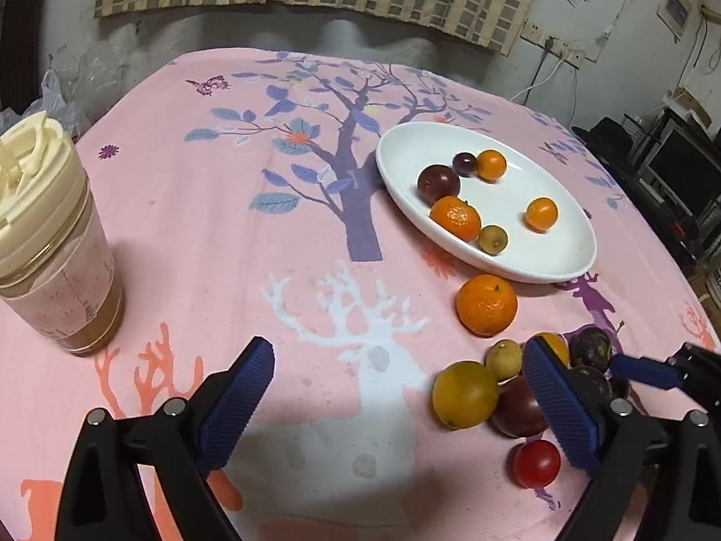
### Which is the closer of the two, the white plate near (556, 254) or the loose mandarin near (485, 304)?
the loose mandarin

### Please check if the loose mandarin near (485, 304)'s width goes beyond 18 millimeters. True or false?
true

